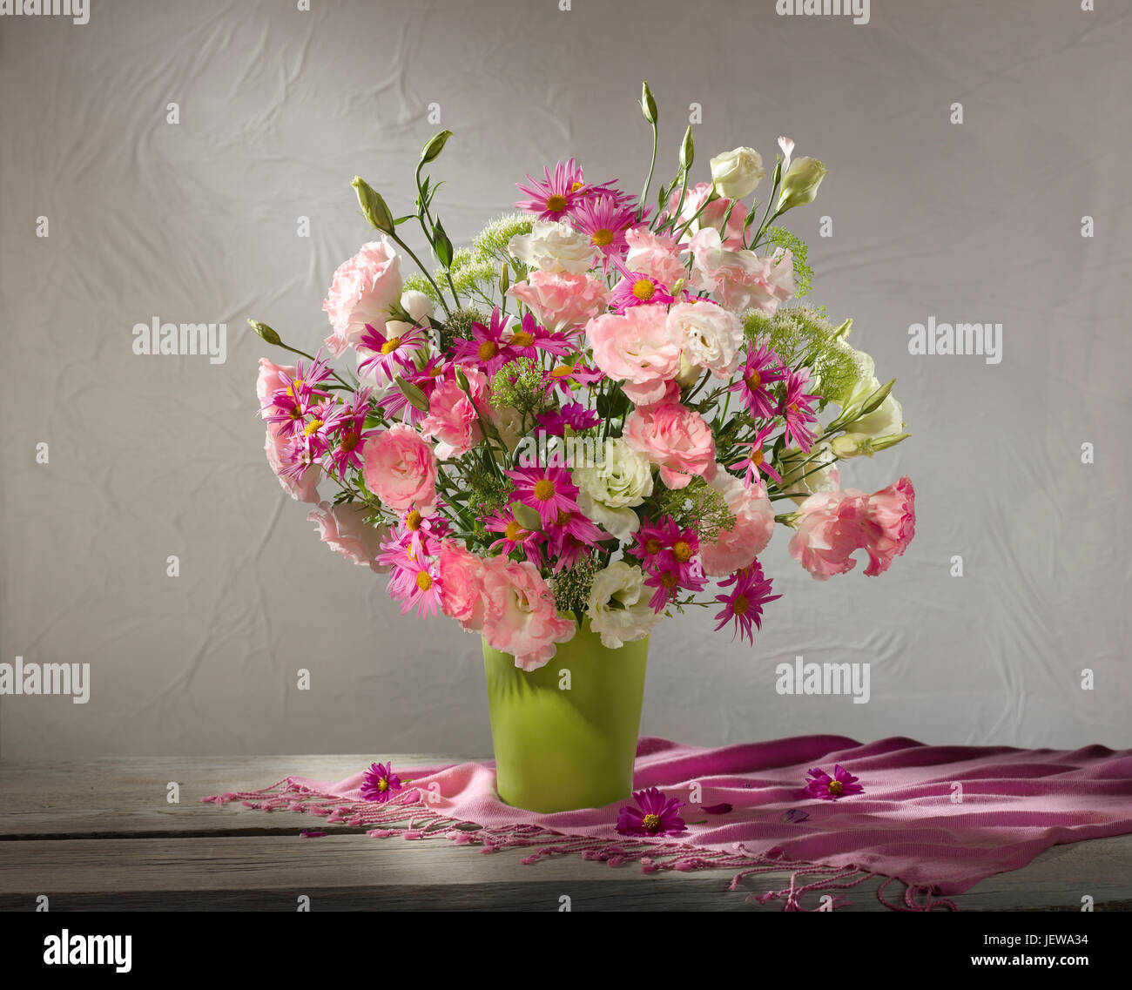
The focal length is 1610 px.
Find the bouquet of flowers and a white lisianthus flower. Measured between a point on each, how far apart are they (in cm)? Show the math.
Bouquet of flowers: at (587, 405), depth: about 117.0 cm
White lisianthus flower: at (615, 488), depth: about 107.4 cm
Gap in the image plane: about 6.3 cm
Depth gap = 117.0 - 107.4 = 9.6 cm
Total distance = sqrt(gap in the image plane^2 + depth gap^2) = sqrt(6.3^2 + 9.6^2) = 11.5 cm
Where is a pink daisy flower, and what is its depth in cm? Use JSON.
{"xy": [798, 410], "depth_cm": 111.7}
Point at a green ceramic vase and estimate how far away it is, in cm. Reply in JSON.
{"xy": [567, 723], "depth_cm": 116.0}
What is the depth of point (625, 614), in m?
1.110
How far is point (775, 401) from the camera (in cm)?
111.5
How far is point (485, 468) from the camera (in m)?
1.154
